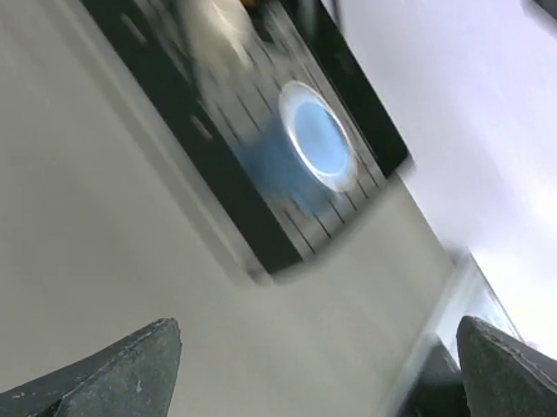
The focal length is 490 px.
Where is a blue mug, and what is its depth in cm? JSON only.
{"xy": [300, 160], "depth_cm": 42.3}
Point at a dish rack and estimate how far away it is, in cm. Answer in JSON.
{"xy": [125, 6], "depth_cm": 40.0}
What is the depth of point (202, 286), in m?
0.444
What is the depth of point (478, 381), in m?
0.128
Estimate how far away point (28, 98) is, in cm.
37.8
